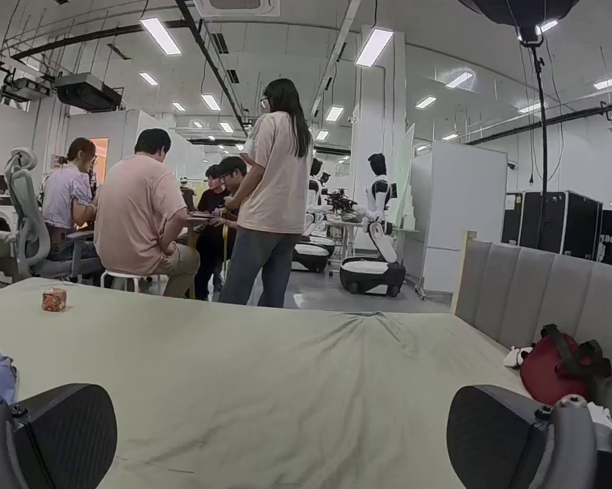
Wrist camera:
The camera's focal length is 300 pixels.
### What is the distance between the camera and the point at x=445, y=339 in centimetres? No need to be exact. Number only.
87

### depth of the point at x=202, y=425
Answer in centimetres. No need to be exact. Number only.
44

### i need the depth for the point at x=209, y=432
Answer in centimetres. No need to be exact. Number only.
43

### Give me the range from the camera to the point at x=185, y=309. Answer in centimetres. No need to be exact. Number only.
91

